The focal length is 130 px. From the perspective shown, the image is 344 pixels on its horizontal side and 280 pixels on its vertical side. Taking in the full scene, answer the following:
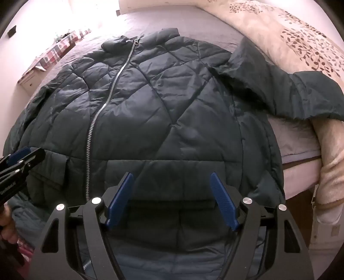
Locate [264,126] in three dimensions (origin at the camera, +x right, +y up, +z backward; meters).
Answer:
(0.146, 0.023, -0.169)

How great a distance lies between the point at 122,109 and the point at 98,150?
0.067 metres

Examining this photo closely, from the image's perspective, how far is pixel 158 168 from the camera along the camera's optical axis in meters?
0.145

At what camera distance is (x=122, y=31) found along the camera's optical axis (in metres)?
0.489

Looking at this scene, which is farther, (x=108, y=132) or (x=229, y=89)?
(x=229, y=89)

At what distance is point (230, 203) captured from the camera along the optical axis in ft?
0.232

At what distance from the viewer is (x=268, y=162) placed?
15.0 cm

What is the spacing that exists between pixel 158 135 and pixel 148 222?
0.107 meters

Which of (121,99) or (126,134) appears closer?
(126,134)

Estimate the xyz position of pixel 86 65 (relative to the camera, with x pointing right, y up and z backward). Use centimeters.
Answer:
(-23.6, 21.2, -27.3)

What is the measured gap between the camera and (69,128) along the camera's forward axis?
6.58 inches

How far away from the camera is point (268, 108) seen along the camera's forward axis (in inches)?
7.47

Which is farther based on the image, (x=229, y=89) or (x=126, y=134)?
(x=229, y=89)

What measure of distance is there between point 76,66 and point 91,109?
243mm

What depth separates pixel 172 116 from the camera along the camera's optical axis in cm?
17.3

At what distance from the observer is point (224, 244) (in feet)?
0.387

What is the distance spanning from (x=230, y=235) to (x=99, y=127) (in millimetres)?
225

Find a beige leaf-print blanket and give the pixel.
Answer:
[289, 39]
